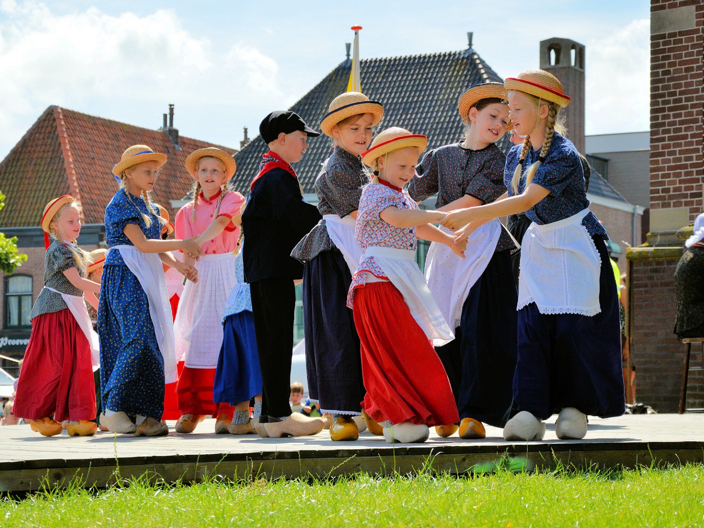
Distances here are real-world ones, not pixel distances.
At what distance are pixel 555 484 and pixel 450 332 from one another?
1405 millimetres

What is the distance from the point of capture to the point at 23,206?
4177cm

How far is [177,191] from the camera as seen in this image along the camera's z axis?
45184 millimetres

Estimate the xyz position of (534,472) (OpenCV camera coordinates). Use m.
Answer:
(0.83, 0.95, 4.86)

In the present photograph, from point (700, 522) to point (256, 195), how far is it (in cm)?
349

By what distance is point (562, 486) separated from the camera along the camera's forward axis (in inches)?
173

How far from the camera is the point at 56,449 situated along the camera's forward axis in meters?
5.32

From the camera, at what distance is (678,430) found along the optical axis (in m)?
6.28

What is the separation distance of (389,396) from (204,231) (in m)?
2.42

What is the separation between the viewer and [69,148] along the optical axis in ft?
137

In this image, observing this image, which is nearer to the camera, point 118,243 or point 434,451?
point 434,451

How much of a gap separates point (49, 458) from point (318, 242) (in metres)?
2.18

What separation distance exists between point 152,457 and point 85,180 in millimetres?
37989

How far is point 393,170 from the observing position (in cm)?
579

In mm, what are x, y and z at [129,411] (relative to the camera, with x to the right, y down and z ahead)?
(-1402, 928, 6715)

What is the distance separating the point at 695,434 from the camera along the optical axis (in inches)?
229

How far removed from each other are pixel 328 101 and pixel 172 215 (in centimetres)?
1200

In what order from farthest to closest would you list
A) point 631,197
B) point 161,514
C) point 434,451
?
point 631,197 > point 434,451 > point 161,514

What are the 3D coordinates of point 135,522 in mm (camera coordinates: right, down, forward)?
(-782, 931, 3835)

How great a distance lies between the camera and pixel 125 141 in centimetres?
4446

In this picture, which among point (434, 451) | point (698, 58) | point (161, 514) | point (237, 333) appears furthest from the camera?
point (698, 58)

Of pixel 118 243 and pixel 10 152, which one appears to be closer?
pixel 118 243

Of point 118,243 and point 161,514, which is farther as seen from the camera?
point 118,243
